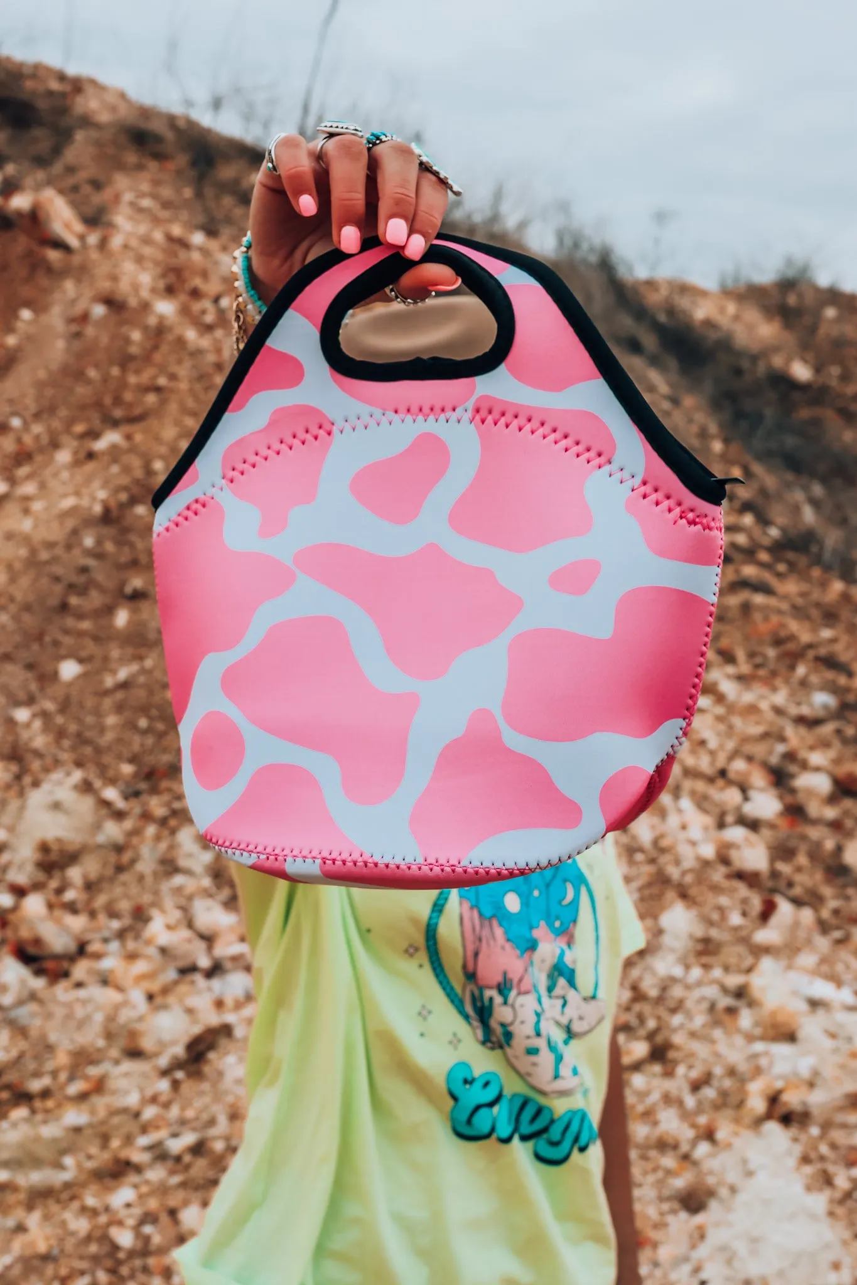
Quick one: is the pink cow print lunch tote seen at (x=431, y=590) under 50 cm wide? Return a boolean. true
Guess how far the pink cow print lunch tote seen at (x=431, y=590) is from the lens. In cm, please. 65.3
